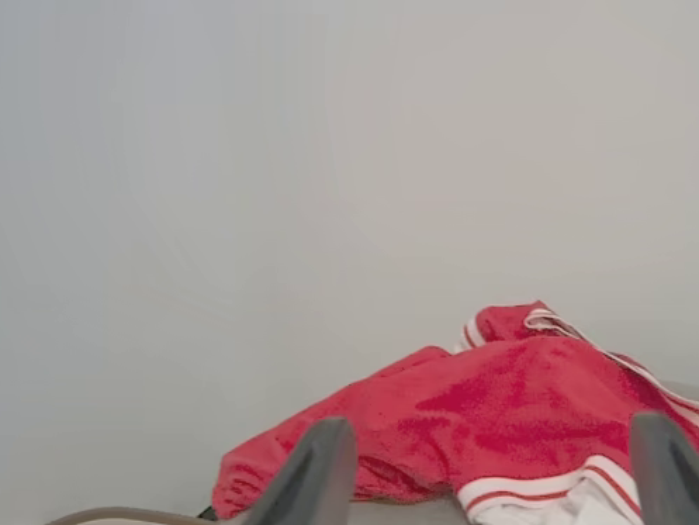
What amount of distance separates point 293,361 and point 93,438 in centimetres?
23.7

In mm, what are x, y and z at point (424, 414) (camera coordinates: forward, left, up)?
(362, -38, -81)

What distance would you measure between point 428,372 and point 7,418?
1.587 feet

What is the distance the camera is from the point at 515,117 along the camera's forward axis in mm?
647

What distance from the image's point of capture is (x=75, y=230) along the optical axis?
0.74 metres

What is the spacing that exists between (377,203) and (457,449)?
17.31 inches

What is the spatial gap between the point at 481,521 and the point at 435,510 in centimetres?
3.8

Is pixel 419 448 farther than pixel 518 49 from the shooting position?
No

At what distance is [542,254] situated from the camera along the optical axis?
2.235 feet

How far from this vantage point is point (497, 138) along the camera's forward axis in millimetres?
664

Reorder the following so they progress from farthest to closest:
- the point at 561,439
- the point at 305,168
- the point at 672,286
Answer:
1. the point at 305,168
2. the point at 672,286
3. the point at 561,439

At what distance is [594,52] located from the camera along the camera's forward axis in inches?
23.21

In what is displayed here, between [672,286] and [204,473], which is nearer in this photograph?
[672,286]

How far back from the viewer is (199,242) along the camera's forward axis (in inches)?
34.58

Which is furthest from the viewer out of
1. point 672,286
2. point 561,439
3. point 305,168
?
point 305,168

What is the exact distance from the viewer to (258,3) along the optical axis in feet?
2.42

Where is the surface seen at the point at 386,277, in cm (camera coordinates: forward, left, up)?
(78.8, -4.1, -1.8)

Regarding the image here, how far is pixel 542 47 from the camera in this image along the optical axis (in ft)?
2.00

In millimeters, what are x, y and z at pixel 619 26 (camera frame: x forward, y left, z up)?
(571, -228, 204)

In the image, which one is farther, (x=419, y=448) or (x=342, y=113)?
(x=342, y=113)

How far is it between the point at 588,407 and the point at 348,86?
1.579 ft

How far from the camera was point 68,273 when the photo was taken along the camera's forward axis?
740 millimetres

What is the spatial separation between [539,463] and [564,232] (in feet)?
1.25
